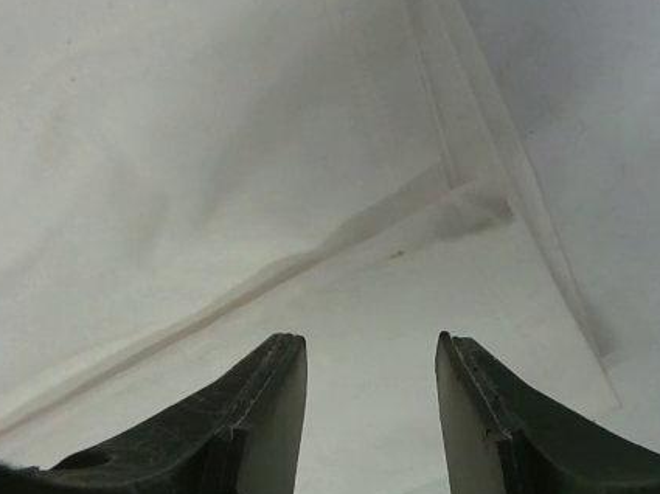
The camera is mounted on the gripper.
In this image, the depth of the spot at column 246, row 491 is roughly 8.7 cm.
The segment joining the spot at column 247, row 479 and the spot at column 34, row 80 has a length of 12.8 cm.
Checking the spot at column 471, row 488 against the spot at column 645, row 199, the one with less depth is the spot at column 471, row 488.
